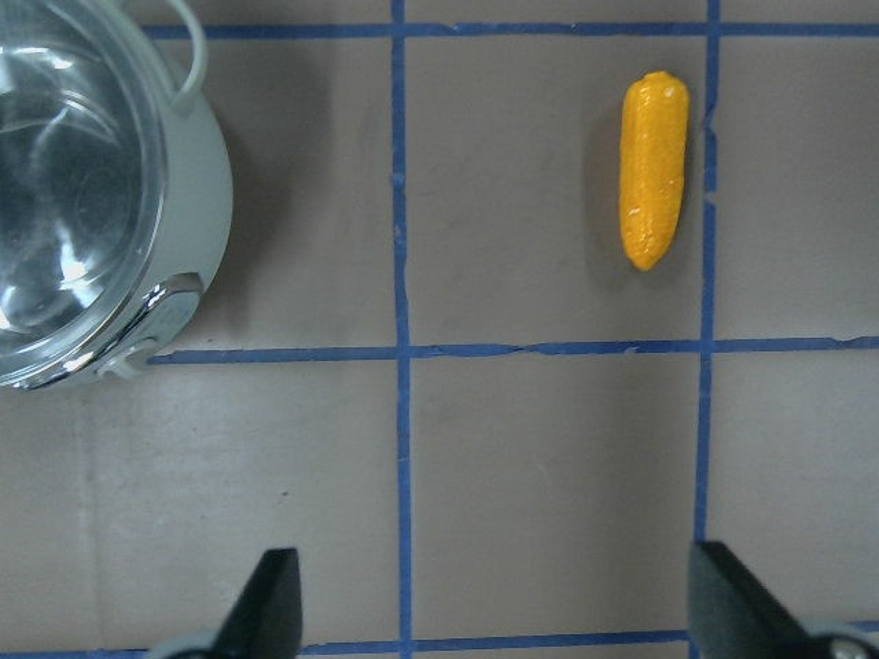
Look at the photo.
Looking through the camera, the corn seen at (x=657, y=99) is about 441 mm away.
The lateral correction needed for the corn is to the right.
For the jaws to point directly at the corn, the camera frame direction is up.
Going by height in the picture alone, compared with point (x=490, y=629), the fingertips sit higher.
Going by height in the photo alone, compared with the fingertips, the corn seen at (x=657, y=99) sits higher.
